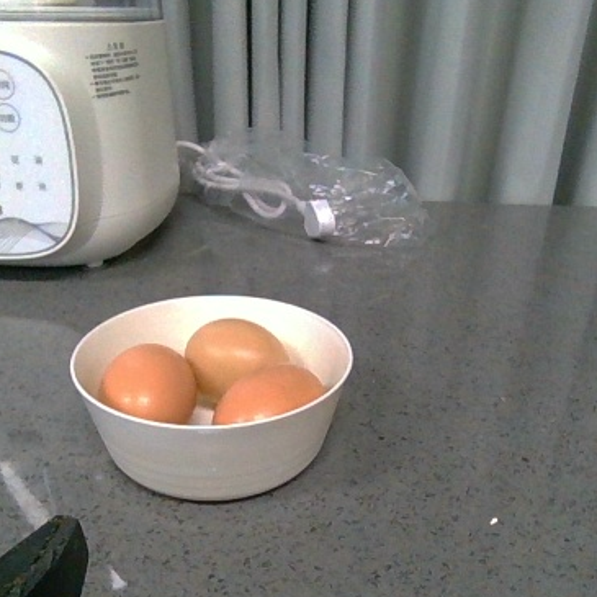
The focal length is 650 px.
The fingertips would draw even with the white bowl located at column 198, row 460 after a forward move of 120 millimeters.
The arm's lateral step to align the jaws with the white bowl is 41 millimeters to the left.
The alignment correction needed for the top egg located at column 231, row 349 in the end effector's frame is 33 millimeters to the left and 62 millimeters down.
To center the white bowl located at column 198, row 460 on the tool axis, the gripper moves 41 millimeters to the left and 74 millimeters down.
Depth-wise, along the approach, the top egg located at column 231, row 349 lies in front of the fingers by 188 millimeters.
